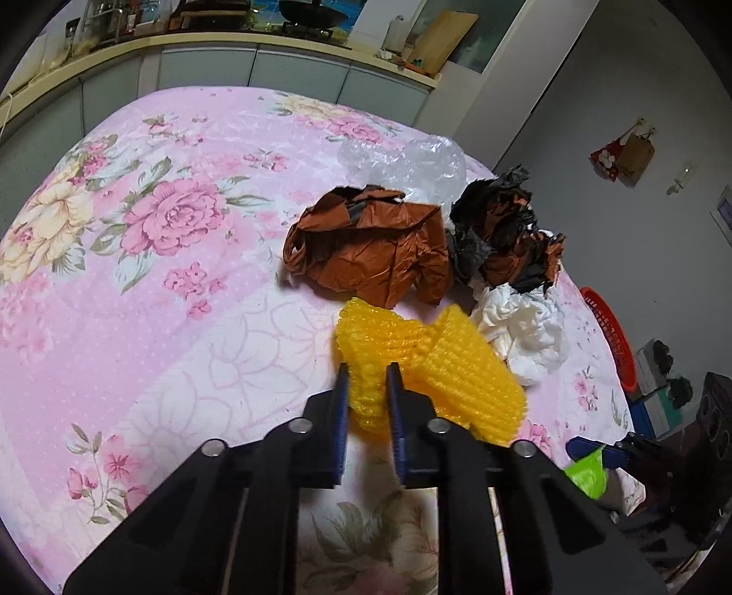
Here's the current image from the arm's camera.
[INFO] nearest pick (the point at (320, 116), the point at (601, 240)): The point at (320, 116).
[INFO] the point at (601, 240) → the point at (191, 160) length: 88 inches.
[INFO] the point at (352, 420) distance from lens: 5 inches.
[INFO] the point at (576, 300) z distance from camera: 11 inches.
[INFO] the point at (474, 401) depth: 4 inches.
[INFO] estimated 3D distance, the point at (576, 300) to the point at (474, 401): 11 inches.
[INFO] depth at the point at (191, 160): 7 inches.
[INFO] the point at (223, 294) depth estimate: 5 inches.
